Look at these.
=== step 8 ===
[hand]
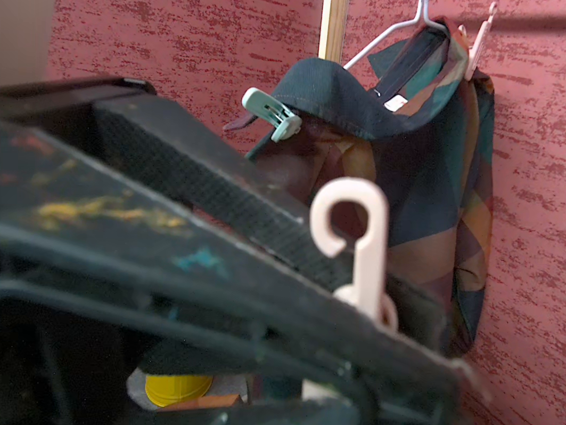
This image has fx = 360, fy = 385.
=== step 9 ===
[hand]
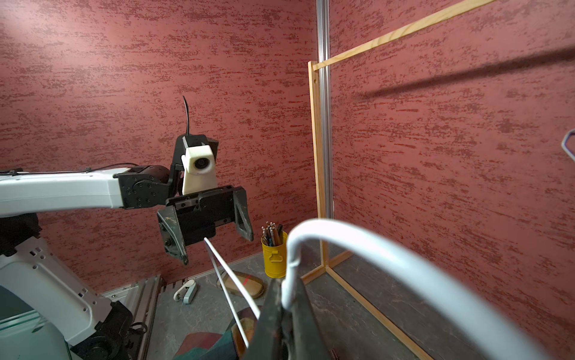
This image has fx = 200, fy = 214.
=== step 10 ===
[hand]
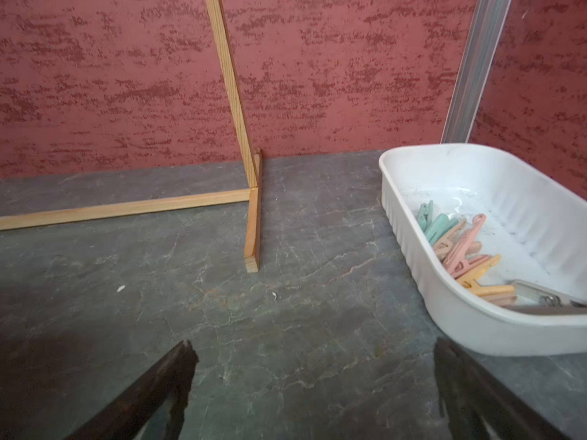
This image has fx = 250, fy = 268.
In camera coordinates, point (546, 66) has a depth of 27.7 cm.
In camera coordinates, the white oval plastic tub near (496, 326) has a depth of 15.3 cm.
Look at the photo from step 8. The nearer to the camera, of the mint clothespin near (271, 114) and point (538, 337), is the mint clothespin near (271, 114).
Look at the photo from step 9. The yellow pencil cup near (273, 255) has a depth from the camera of 64.4 cm.
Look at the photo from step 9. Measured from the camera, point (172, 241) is 27.9 cm away.
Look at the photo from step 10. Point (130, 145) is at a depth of 48.7 cm.
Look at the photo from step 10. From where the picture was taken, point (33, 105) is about 45.1 cm away.
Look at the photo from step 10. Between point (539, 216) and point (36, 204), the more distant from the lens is point (36, 204).
